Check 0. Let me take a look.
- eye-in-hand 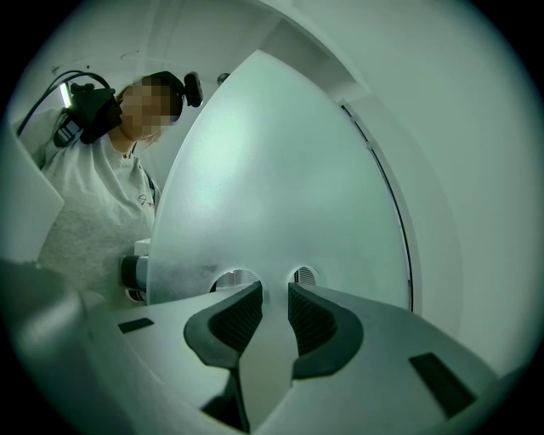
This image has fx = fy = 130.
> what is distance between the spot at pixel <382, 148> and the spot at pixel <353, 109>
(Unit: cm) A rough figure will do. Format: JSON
{"value_cm": 46}
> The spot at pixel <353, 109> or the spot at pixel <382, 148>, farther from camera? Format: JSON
{"value": "spot at pixel <353, 109>"}
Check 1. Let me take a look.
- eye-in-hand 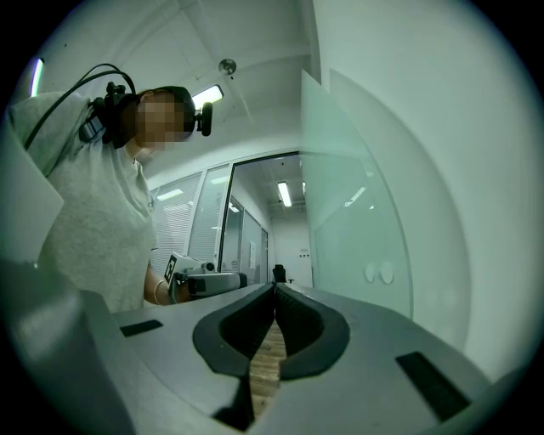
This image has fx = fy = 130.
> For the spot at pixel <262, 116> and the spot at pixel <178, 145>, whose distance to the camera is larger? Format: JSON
{"value": "spot at pixel <178, 145>"}
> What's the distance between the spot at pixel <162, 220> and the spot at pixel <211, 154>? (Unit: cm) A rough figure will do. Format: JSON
{"value_cm": 122}
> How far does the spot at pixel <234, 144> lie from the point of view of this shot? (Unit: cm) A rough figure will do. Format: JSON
{"value_cm": 163}
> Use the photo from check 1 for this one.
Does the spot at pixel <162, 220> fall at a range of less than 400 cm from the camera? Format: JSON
{"value": true}
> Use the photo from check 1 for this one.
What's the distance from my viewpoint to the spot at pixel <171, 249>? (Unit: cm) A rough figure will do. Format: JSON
{"value_cm": 132}
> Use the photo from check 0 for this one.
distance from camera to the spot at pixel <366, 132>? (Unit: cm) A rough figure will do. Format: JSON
{"value_cm": 64}
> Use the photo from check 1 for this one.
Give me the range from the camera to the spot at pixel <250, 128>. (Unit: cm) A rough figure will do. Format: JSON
{"value_cm": 168}
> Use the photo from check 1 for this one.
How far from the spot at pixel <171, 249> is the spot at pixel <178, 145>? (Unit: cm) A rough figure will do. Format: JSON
{"value_cm": 231}
